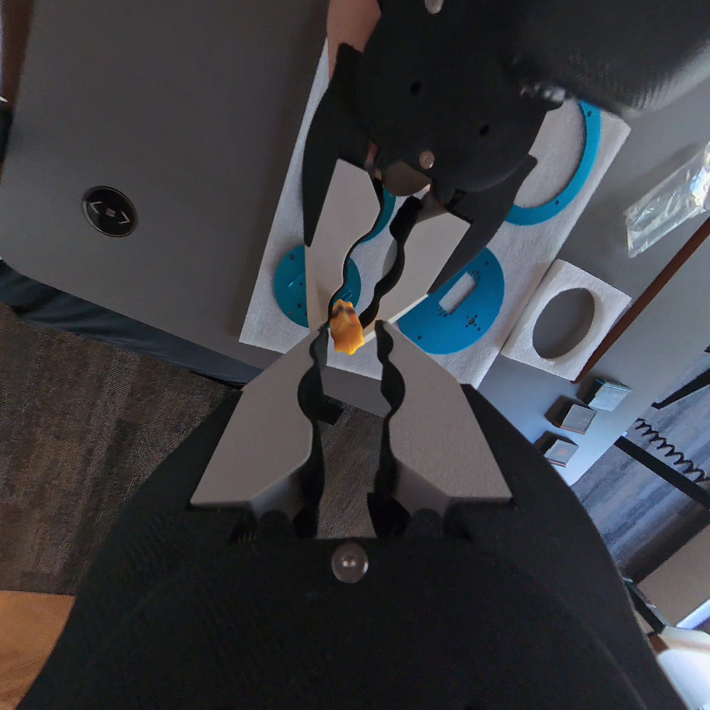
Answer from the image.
ok so the surface at (263, 585) and the surface at (483, 269), which one is further away from the camera in this shot Answer: surface at (483, 269)
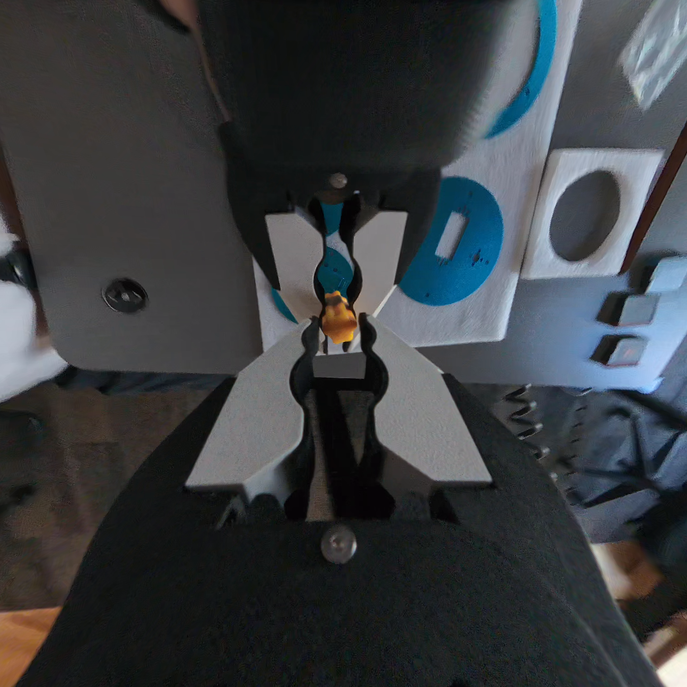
ok so the surface at (580, 476) and the surface at (683, 335), which one is further away from the camera in this shot Answer: surface at (580, 476)
